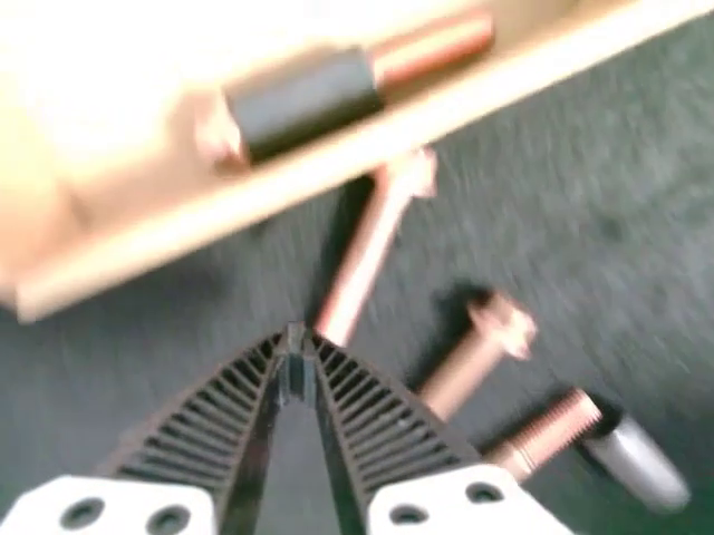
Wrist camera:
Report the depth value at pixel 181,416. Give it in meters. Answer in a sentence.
The camera is 0.093m from pixel 181,416.
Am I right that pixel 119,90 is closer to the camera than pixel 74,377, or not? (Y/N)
Y
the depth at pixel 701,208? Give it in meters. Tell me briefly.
Close to 0.142m.
